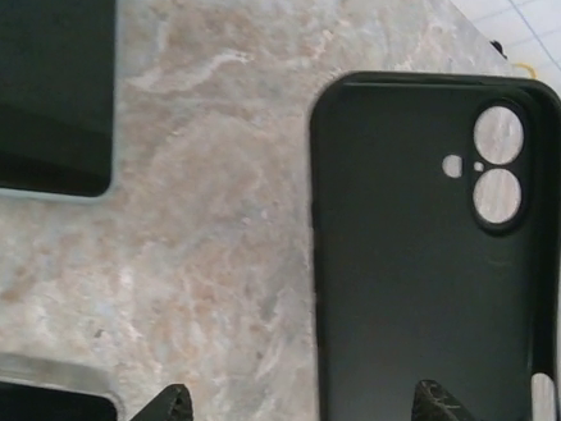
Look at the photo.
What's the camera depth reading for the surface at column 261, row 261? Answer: about 317 mm
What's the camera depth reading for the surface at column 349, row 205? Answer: about 129 mm
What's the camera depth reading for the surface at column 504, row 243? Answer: about 146 mm
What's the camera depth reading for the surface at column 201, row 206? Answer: about 291 mm
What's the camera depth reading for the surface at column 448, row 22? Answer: about 536 mm
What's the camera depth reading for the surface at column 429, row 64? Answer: about 497 mm
